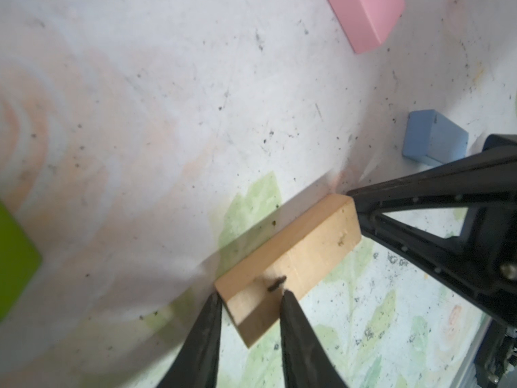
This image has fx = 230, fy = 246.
What is the direct line distance between the pink brick at <368, 3> and the light blue cube at <436, 141>?
A) 0.095m
B) 0.244m
C) 0.153m

A)

depth of the light blue cube at <436, 141>
A) 0.148m
B) 0.221m

A)

Guess how far the pink brick at <368, 3> is from the lens.
A) 0.224m
B) 0.104m
C) 0.484m

B)

Could you tell me the width of the tan plank at <309, 247>?
A) 0.044m
B) 0.028m

B)

How long is the tan plank at <309, 247>, measured along its longest visible side?
A) 0.036m
B) 0.009m
C) 0.073m
D) 0.018m

C)

